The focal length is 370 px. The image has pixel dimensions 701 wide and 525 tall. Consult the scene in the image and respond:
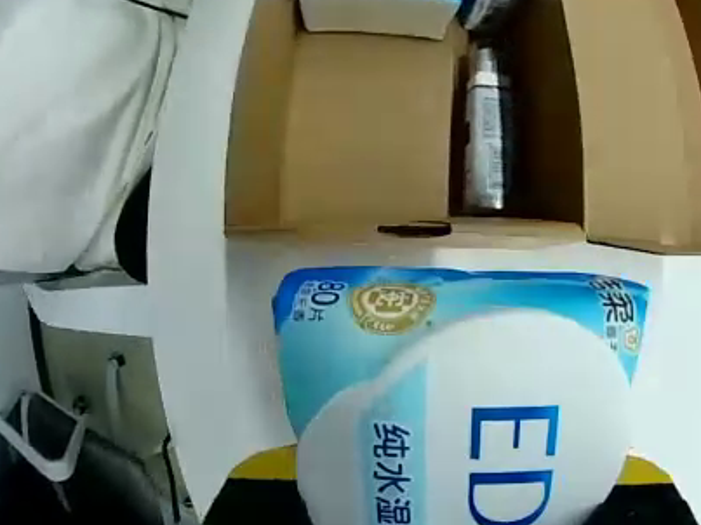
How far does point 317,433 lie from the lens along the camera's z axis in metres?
0.069

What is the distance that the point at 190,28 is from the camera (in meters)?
0.235

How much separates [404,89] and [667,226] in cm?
18.4

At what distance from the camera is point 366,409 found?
0.217 ft

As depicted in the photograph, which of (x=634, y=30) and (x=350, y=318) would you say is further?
(x=634, y=30)

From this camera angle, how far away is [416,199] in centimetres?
22.1

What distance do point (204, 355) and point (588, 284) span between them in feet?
0.768

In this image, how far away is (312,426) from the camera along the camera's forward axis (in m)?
0.070

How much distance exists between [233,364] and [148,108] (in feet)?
0.876

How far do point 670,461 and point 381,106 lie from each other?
41.5 cm

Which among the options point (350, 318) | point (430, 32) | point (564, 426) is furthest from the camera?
point (430, 32)

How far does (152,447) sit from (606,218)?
1251mm

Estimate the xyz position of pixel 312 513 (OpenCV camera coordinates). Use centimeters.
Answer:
(-1.2, 5.5, 6.8)

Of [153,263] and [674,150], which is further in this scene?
[153,263]

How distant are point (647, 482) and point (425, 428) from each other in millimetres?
59

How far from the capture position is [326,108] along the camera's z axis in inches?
8.88

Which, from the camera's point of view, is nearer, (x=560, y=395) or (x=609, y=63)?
(x=560, y=395)

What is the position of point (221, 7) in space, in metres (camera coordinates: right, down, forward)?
(-0.119, -0.204, 0.233)

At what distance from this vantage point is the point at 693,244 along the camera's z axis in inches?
5.94

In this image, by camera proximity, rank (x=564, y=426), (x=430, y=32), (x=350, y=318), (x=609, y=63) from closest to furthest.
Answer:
(x=564, y=426), (x=350, y=318), (x=609, y=63), (x=430, y=32)

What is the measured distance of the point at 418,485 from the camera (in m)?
0.060

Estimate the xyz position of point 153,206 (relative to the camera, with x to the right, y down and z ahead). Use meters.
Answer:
(-0.144, -0.041, 0.235)

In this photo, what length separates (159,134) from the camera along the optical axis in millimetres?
236
